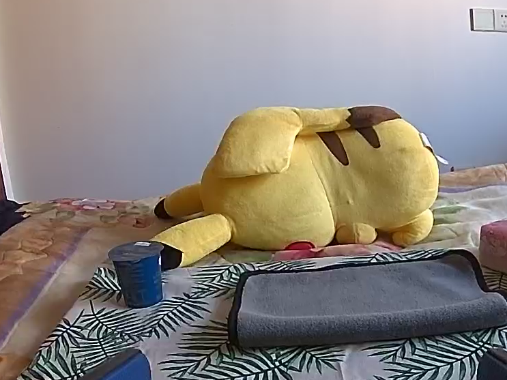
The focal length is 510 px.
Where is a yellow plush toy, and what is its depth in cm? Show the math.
Location: (318, 177)
Opposite edges: (287, 108), (300, 241)
Span in pixels = sqrt((300 - 287)^2 + (241 - 108)^2) = 134 px
Real span: about 21.3 cm
Distance from the camera = focal length * real span / span in pixels = 510 * 21.3 / 134 = 81.1 cm
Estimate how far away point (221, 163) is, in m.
0.735
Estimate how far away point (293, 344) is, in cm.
48.5
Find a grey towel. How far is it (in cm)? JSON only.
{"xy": [428, 297], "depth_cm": 55.3}
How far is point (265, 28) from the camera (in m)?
1.661
